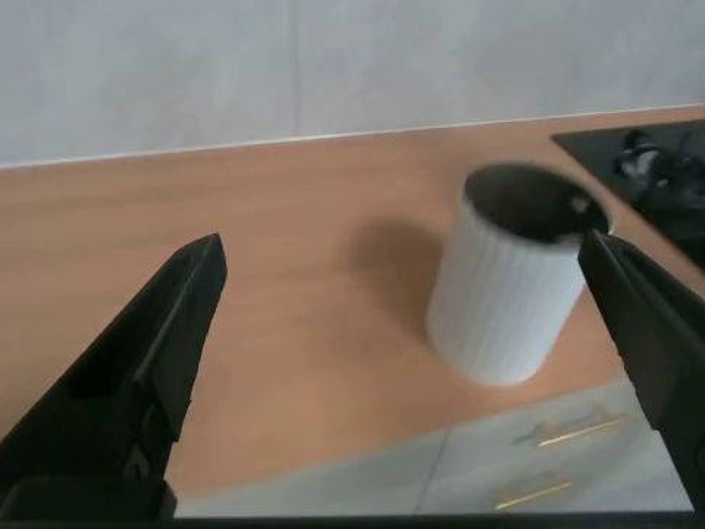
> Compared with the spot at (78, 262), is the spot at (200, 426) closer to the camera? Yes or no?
yes
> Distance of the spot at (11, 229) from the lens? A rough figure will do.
Somewhere near 653 mm.
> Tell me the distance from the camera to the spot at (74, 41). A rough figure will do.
It's 674 mm away.
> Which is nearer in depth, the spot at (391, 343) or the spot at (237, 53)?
It looks like the spot at (391, 343) is nearer.
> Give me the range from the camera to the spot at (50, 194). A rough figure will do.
711 mm.
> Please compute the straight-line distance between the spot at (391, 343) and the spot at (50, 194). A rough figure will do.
About 547 mm, straight-line.
